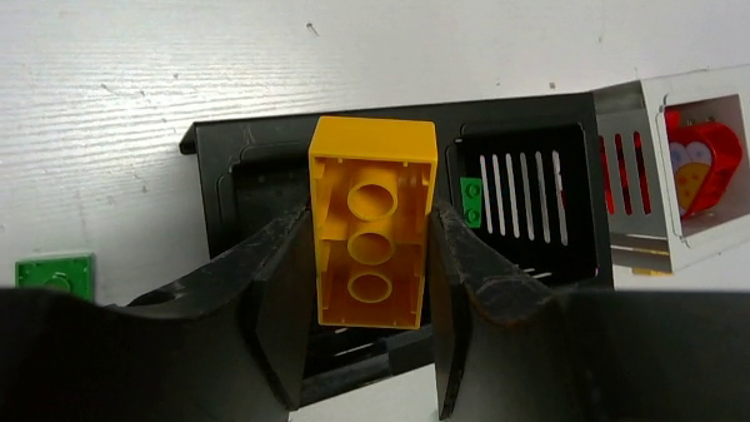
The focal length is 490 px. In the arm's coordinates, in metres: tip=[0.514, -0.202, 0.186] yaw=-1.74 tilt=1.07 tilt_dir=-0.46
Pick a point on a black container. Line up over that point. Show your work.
Black container: pixel (551, 231)
Spot straight below the gripper: (373, 208)
Offset right in the image ≈ 0.137 m
Offset up in the image ≈ -0.012 m
Image right, in the arm's axes = (cos(yaw), sin(yaw)) = (cos(-1.74), sin(-1.74)) = (-0.168, -0.986)
Image up, in the arm's axes = (-sin(yaw), cos(yaw)) = (0.986, -0.168)
Move = offset right × image right + offset up × image up = 0.137 × (-0.168, -0.986) + (-0.012) × (0.986, -0.168) = (-0.035, -0.133) m
Goal = tip + move = (0.514, -0.202) + (-0.035, -0.133) = (0.479, -0.335) m
Length of the move = √((-0.035)² + (-0.133)²) = 0.138 m
Lined up before the move (within 0.02 m)? 0.138 ≥ 0.02, so no
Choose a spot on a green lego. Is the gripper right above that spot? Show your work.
Green lego: pixel (70, 274)
Spot straight below the gripper: (373, 208)
Offset right in the image ≈ -0.094 m
Offset up in the image ≈ -0.034 m
Image right, in the arm's axes = (cos(yaw), sin(yaw)) = (cos(-1.74), sin(-1.74)) = (-0.168, -0.986)
Image up, in the arm's axes = (-sin(yaw), cos(yaw)) = (0.986, -0.168)
Move = offset right × image right + offset up × image up = -0.094 × (-0.168, -0.986) + (-0.034) × (0.986, -0.168) = (-0.018, 0.098) m
Goal = tip + move = (0.514, -0.202) + (-0.018, 0.098) = (0.496, -0.104) m
Length of the move = √((-0.018)² + 0.098²) = 0.100 m
Lined up (within 0.02 m)? 0.100 ≥ 0.02, so no
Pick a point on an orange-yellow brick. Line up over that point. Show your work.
Orange-yellow brick: pixel (373, 167)
Spot straight below the gripper: (373, 208)
Offset right in the image ≈ -0.010 m
Offset up in the image ≈ 0.010 m
Image right, in the arm's axes = (cos(yaw), sin(yaw)) = (cos(-1.74), sin(-1.74)) = (-0.168, -0.986)
Image up, in the arm's axes = (-sin(yaw), cos(yaw)) = (0.986, -0.168)
Move = offset right × image right + offset up × image up = -0.010 × (-0.168, -0.986) + 0.010 × (0.986, -0.168) = (0.012, 0.008) m
Goal = tip + move = (0.514, -0.202) + (0.012, 0.008) = (0.526, -0.194) m
Length of the move = √(0.012² + 0.008²) = 0.014 m
Lined up before the move (within 0.02 m)? 0.014 < 0.02, so yes
